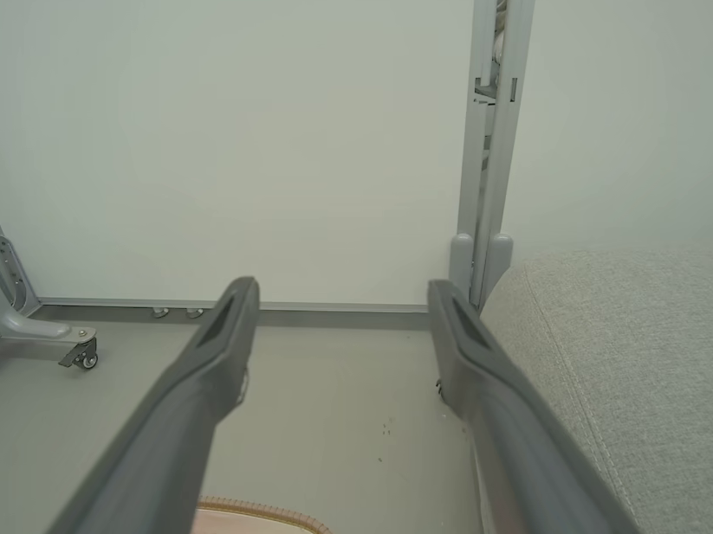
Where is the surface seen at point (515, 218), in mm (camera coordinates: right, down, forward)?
(279, -85, 765)

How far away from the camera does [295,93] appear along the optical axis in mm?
686

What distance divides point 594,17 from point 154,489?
30.18 inches

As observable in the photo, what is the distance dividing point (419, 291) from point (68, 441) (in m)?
0.681

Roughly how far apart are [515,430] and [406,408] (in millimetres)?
700

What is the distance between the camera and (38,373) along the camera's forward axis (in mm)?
838

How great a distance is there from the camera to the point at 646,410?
29.8cm

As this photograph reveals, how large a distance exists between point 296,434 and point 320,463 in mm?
68

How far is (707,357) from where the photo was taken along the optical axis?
0.322 metres

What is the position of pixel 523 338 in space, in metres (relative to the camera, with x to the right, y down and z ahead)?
(0.160, 0.069, 0.423)

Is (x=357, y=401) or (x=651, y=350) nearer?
(x=651, y=350)

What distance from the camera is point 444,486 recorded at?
61.4 centimetres

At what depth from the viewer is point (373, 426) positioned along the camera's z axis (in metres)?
0.706

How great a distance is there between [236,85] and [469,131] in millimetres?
391

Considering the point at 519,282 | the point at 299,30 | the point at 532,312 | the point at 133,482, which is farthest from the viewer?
the point at 299,30

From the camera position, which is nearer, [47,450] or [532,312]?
[532,312]

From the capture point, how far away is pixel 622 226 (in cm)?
75.7

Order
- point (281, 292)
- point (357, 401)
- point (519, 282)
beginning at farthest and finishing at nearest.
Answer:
point (281, 292) → point (357, 401) → point (519, 282)

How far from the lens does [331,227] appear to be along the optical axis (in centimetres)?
80.0

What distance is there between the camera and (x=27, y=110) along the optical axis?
0.722 metres

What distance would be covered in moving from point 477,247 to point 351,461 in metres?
0.430

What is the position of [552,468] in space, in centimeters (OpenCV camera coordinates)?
(2.9, 3.0, 6.5)

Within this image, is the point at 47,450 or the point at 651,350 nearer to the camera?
the point at 651,350
